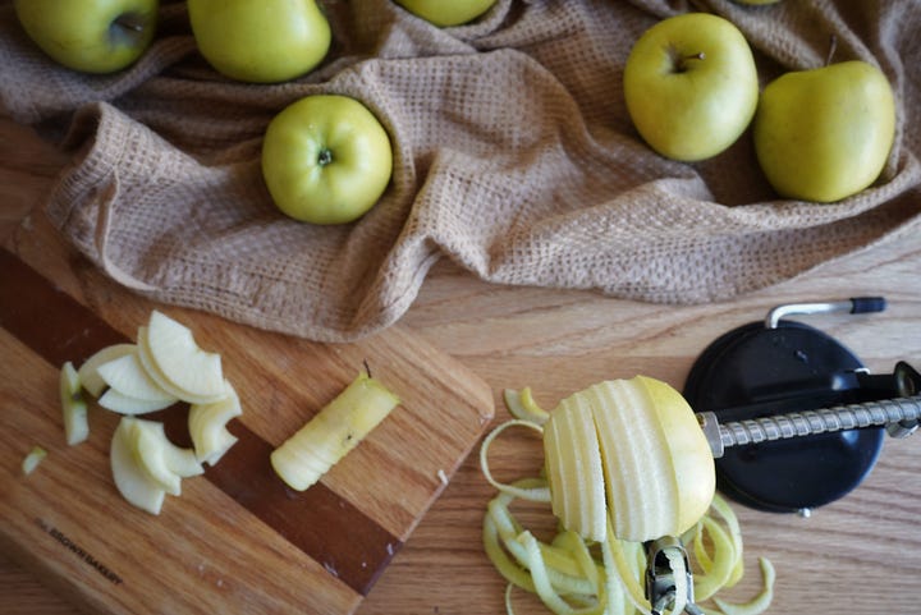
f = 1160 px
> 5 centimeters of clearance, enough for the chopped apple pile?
Nope
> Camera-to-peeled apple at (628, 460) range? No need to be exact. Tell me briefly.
It's 54 centimeters away.
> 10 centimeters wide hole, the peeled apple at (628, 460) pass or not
Yep
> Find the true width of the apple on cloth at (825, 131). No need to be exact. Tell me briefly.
Looks like 7 centimeters.
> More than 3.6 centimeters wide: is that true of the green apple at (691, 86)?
Yep
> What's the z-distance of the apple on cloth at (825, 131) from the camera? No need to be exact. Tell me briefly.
I'd estimate 61 centimeters.
